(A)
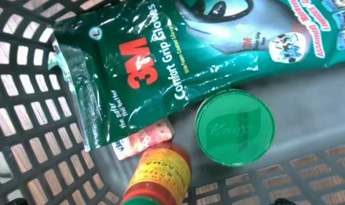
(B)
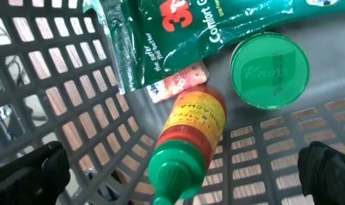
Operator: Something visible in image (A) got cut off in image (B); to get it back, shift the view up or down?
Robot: Up.
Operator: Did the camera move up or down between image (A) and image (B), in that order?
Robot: Down.
